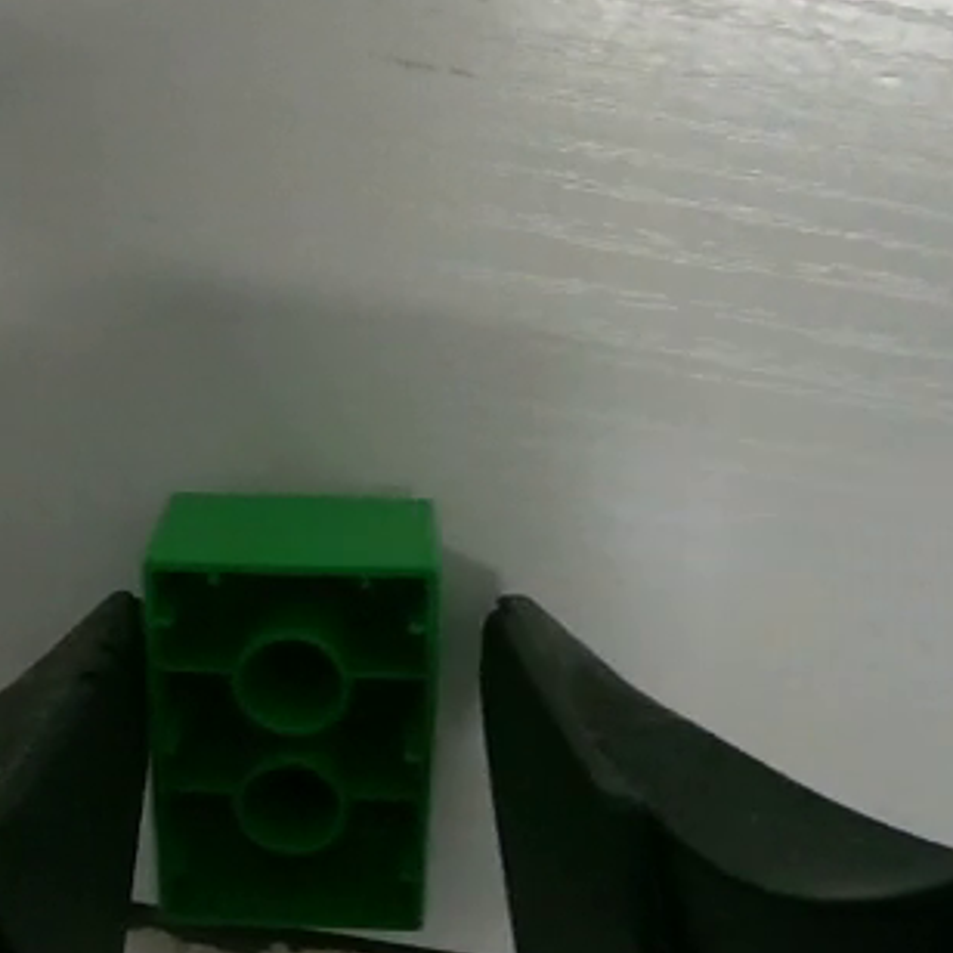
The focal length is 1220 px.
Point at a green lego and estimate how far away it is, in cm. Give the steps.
Pixel: (295, 638)
Endpoints: (292, 496), (292, 926)
Apparent size = 926 − 496 = 430 px
Real size ≈ 4.8 cm
Distance from the camera = focal length × real size / apparent size = 1220 × 4.8 / 430 = 13.6 cm
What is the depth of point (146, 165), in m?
0.137
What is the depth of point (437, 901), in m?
0.165
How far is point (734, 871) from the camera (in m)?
0.065
